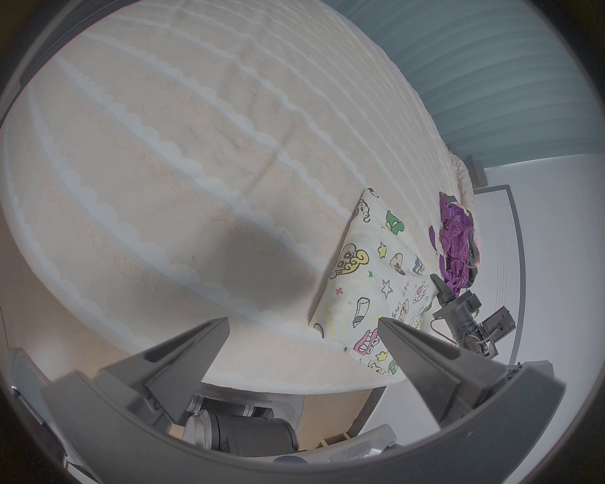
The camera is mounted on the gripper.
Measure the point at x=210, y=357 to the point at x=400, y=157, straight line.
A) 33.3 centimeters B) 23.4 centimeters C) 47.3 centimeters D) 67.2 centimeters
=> C
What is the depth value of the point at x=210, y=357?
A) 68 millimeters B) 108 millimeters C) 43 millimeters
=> A
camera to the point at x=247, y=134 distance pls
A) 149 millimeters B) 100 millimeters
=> A
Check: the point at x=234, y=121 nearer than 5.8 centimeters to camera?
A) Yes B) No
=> B
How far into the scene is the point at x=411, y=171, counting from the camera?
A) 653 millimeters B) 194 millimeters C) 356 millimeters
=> C
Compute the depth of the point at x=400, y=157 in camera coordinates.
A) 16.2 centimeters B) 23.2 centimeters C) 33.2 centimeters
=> C
